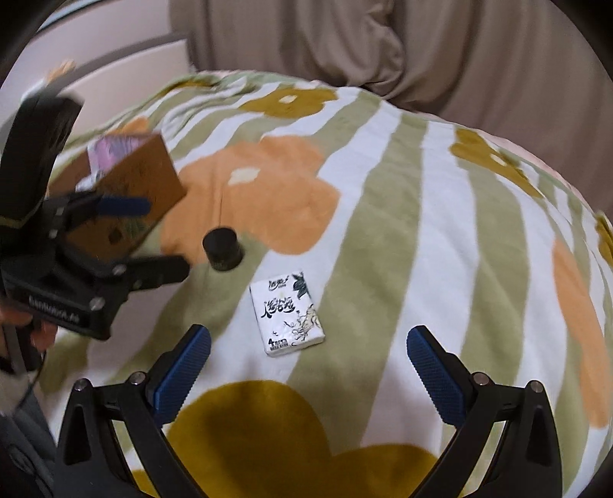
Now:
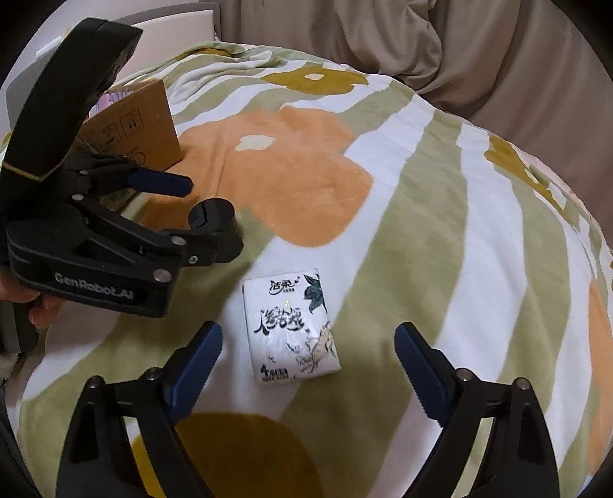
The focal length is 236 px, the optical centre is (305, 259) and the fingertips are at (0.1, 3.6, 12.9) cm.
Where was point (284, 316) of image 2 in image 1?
[281, 303]
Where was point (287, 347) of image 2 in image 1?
[285, 324]
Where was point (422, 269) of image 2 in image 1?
[383, 260]
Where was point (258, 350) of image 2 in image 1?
[265, 329]
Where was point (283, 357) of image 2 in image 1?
[283, 331]
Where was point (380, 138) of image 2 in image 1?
[349, 153]
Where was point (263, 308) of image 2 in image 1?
[265, 300]
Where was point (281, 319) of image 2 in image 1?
[279, 306]
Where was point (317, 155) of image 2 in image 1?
[295, 180]
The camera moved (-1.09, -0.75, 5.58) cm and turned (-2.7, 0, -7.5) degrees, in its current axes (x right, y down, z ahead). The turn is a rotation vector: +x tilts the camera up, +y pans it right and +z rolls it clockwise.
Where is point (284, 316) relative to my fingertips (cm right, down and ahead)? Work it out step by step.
In image 1: (281, 303)
Lens distortion: small
Without the rotation = (281, 303) rotated by (2.7, 0, 7.5) degrees = (276, 288)
Shift in y = 288 - 316 = -28 px
Pixels from centre = 288 - 259 = 29 px
Depth = (focal length · move down - pixels from centre · move ahead) / shift = (236 · (-0.75) - 29 · 5.58) / (-28) = (-177 - 161.82) / (-28) = -338.82 / (-28) = 12.1 cm
Right of the camera = (x - centre x) · depth / focal length = (284 - 305) · 12.1 / 236 = -1.1 cm
Down from the camera = (y - centre y) · depth / focal length = (316 - 259) · 12.1 / 236 = 2.9 cm
From the fingertips = (right, down, depth) - fingertips = (-1.1, 2.9, 12.1) - (0.1, 3.6, 12.9) = (-1.2, -0.7, -0.8) cm
Is that point where the fingertips would close? yes
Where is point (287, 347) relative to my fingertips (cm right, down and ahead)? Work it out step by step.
In image 1: (285, 324)
Lens distortion: small
Without the rotation = (285, 324) rotated by (2.7, 0, 7.5) degrees = (278, 309)
Shift in y = 309 - 347 = -38 px
Pixels from centre = 309 - 259 = 50 px
Depth = (focal length · move down - pixels from centre · move ahead) / shift = (236 · (-0.75) - 50 · 5.58) / (-38) = (-177 - 279) / (-38) = -456 / (-38) = 12.0 cm
Right of the camera ≈ -1.0 cm
Down from the camera ≈ 4.7 cm
From the fingertips = (right, down, depth) - fingertips = (-1.0, 4.7, 12.0) - (0.1, 3.6, 12.9) = (-1.1, 1.1, -0.9) cm
Is that point where the fingertips would close? yes
